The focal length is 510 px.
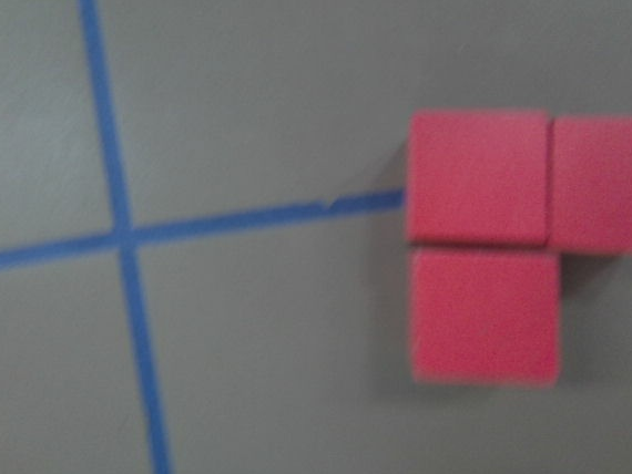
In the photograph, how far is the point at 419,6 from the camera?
0.823 ft

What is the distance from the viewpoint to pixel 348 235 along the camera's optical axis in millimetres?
255

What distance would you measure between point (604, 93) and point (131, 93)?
233mm

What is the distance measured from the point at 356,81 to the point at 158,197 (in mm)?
116

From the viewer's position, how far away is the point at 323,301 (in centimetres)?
25.6

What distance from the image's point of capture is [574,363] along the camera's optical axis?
247 mm

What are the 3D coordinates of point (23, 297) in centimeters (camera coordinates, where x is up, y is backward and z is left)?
(-3.2, -27.1, 15.5)

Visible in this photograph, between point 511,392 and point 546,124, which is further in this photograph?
point 511,392

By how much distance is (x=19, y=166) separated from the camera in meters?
0.27

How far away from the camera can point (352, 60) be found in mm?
253

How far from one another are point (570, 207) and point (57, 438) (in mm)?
275

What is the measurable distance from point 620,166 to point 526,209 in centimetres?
4.1

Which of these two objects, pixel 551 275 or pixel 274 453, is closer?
pixel 551 275

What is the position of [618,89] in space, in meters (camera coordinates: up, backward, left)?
(0.070, -0.244, -0.143)

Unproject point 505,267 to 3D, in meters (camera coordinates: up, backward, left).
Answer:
(-0.013, -0.213, -0.078)

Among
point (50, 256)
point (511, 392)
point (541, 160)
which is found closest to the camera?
point (541, 160)

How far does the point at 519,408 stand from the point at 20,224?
27.0 cm

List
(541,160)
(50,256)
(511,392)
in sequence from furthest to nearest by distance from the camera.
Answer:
(50,256), (511,392), (541,160)

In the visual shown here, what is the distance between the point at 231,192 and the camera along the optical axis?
25.9 centimetres

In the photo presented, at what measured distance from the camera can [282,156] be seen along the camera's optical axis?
257 mm

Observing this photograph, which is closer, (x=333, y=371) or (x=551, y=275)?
(x=551, y=275)

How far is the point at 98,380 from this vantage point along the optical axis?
0.880ft

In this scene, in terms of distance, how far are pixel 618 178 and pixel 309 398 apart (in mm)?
170
